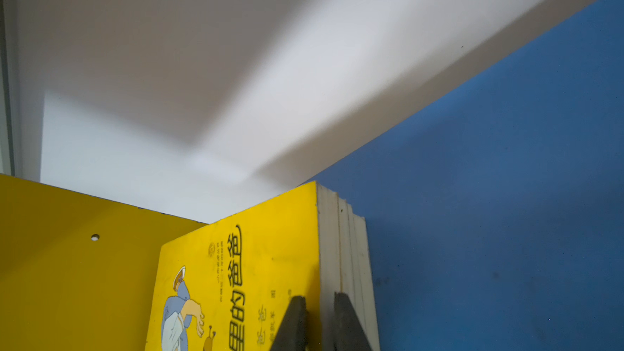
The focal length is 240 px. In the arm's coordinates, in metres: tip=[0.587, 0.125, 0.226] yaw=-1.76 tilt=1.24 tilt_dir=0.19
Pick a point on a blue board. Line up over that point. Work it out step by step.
Blue board: at (505, 194)
Spot straight below the gripper: (314, 306)
Offset right in the image ≈ 0.067 m
Offset up in the image ≈ 0.041 m
Image right, in the arm's axes = (cos(yaw), sin(yaw)) = (cos(-1.76), sin(-1.76)) = (-0.188, -0.982)
Image up, in the arm's axes = (-sin(yaw), cos(yaw)) = (0.982, -0.188)
Move = offset right · image right + offset up · image up = 0.067 · (-0.188, -0.982) + 0.041 · (0.982, -0.188) = (0.028, -0.074) m
New position = tip + move = (0.587, 0.125) + (0.028, -0.074) = (0.615, 0.051) m
Distance to move = √(0.028² + (-0.074)²) = 0.079 m
Lined up before moving (within 0.02 m)? 0.079 ≥ 0.02, so no
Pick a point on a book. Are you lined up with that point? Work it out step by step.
Book: at (291, 247)
Spot straight below the gripper: (314, 306)
Offset right in the image ≈ -0.011 m
Offset up in the image ≈ 0.023 m
Image right, in the arm's axes = (cos(yaw), sin(yaw)) = (cos(-1.76), sin(-1.76)) = (-0.188, -0.982)
Image up, in the arm's axes = (-sin(yaw), cos(yaw)) = (0.982, -0.188)
Move = offset right · image right + offset up · image up = -0.011 · (-0.188, -0.982) + 0.023 · (0.982, -0.188) = (0.025, 0.006) m
New position = tip + move = (0.587, 0.125) + (0.025, 0.006) = (0.612, 0.131) m
Distance to move = √(0.025² + 0.006²) = 0.026 m
Lined up (within 0.02 m)? 0.026 ≥ 0.02, so no
